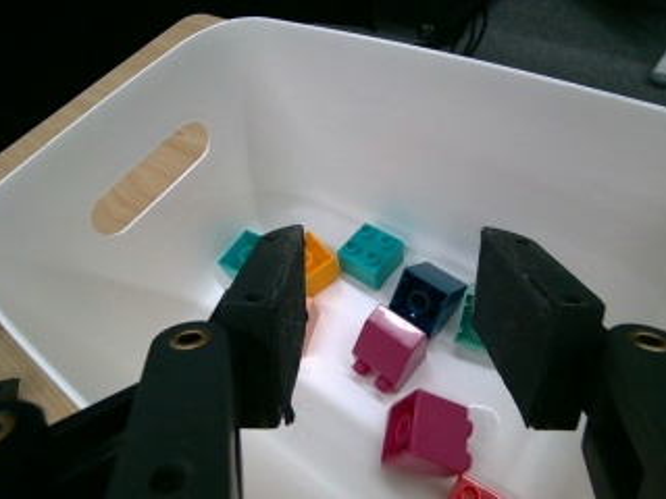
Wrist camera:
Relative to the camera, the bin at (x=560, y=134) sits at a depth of 7.1 inches.
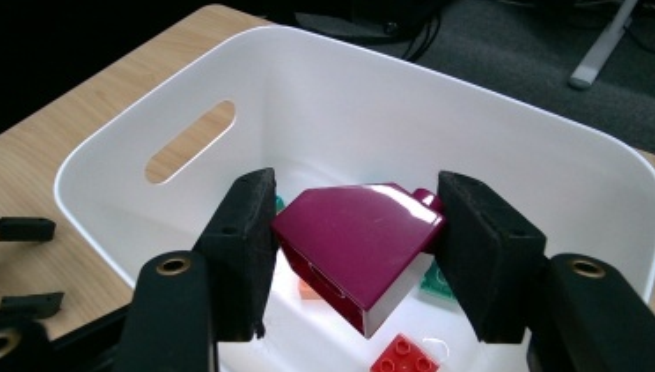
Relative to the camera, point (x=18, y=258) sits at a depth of 13.7 inches.
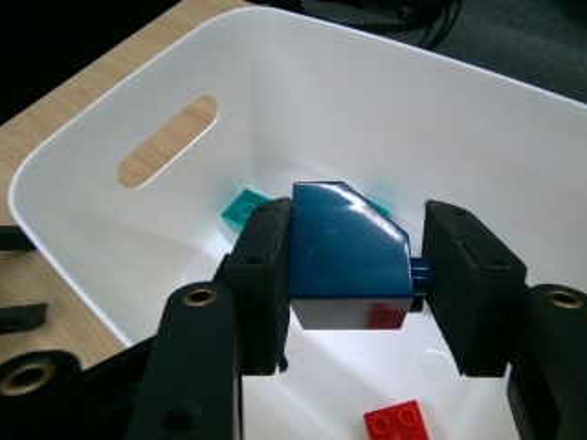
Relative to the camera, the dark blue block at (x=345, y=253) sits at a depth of 3.8 inches.
